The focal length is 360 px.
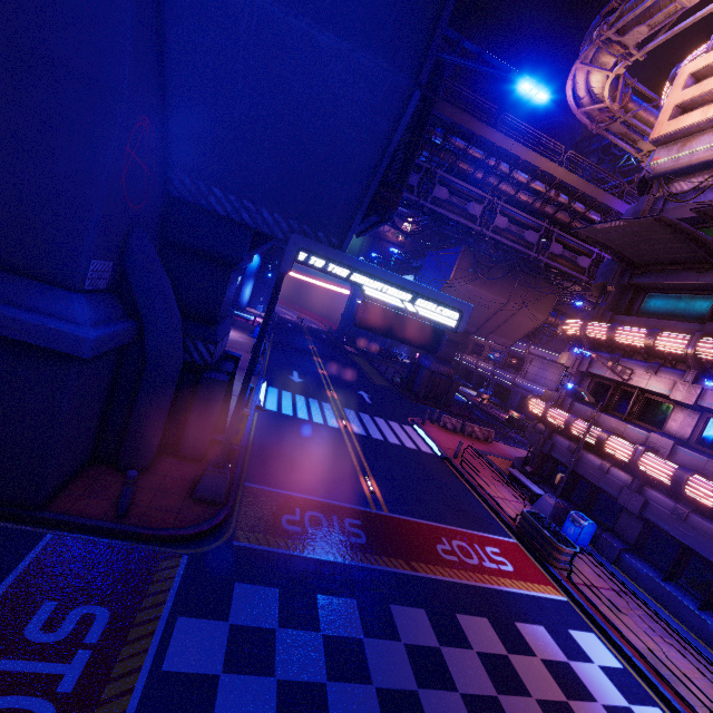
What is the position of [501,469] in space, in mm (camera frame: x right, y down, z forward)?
(8628, 6710, 21156)

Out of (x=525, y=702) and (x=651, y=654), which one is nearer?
(x=525, y=702)

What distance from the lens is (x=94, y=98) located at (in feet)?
21.1

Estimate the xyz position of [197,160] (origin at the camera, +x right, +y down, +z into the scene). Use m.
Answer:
(-3.95, -4.86, 8.86)

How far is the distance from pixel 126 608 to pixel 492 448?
23.6 m

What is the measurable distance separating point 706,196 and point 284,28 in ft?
60.5

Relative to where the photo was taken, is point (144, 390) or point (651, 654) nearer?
point (144, 390)

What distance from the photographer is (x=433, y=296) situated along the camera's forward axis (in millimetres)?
9703

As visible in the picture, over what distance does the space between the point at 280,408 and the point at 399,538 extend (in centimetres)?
957

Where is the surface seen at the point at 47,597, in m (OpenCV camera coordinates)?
(-5.18, 4.04, 5.98)

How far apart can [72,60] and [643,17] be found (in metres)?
25.4

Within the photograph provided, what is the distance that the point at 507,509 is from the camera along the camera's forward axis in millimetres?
15805

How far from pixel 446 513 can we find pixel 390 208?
1124 centimetres

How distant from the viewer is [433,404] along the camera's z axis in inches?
1302

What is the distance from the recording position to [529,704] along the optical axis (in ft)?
23.7

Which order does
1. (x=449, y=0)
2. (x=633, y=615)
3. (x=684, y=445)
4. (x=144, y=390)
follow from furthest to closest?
(x=684, y=445) > (x=633, y=615) > (x=144, y=390) > (x=449, y=0)

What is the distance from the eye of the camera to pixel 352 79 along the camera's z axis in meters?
7.18

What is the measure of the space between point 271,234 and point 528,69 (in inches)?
3397

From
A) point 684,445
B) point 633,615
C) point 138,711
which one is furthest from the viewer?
point 684,445

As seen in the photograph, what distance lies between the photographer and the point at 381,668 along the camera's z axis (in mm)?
6844

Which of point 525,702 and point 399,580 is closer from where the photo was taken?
point 525,702

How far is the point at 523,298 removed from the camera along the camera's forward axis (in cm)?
3069

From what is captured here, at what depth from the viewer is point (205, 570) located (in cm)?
755
